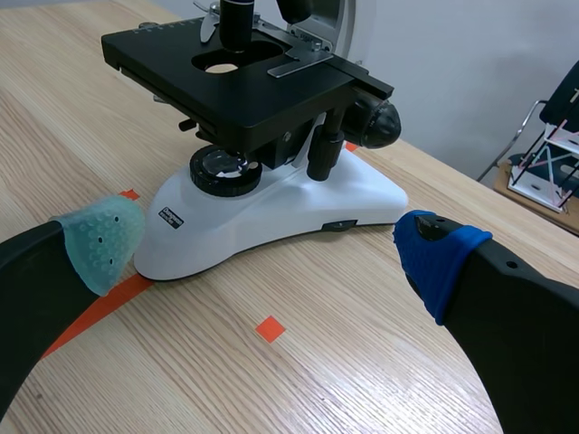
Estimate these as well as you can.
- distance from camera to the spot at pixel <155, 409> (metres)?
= 0.249
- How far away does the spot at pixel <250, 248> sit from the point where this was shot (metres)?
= 0.343
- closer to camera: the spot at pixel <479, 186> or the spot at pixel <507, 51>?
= spot at pixel <479, 186>
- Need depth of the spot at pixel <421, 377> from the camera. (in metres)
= 0.303
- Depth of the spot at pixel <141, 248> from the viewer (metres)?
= 0.303
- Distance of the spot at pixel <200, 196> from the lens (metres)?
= 0.306
